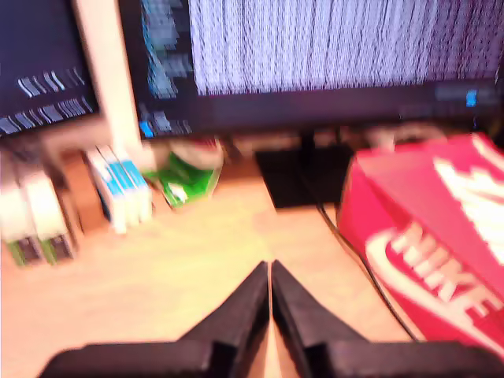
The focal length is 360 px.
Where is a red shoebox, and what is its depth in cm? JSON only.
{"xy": [429, 236], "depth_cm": 35.9}
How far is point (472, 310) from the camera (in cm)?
32.9
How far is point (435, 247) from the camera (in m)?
0.357
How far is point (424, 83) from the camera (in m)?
0.510
